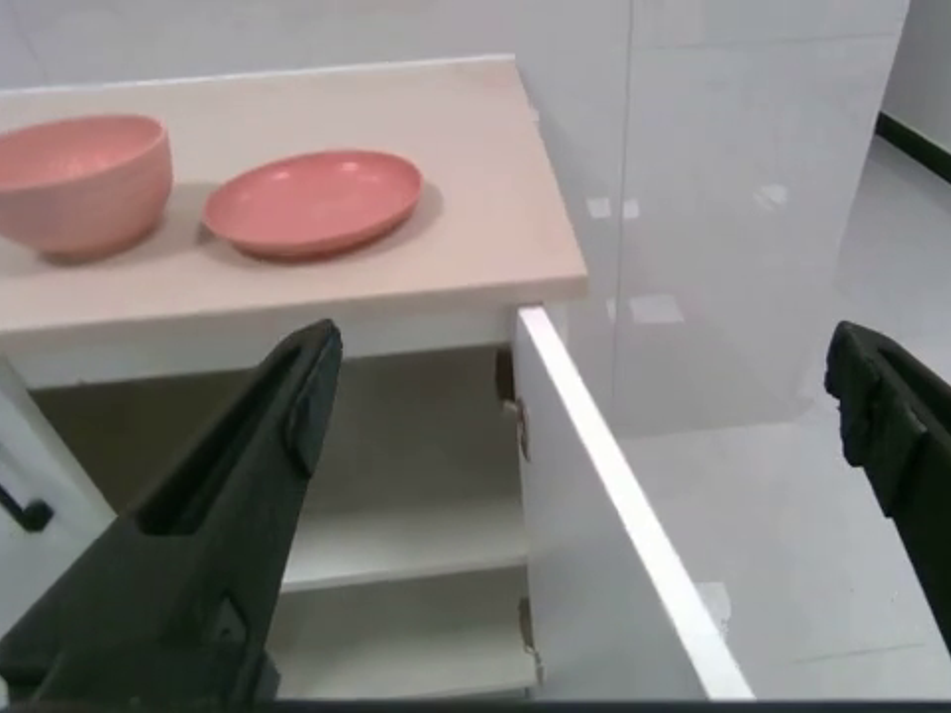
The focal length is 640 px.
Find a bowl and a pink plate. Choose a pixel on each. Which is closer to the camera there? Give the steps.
Bowl: pixel (64, 181), depth ≈ 41.6 cm
Pink plate: pixel (323, 201), depth ≈ 53.5 cm
Comparison: 41.6 < 53.5
Answer: bowl
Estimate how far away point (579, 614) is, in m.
0.463
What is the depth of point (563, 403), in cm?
37.3
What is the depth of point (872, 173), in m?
1.962
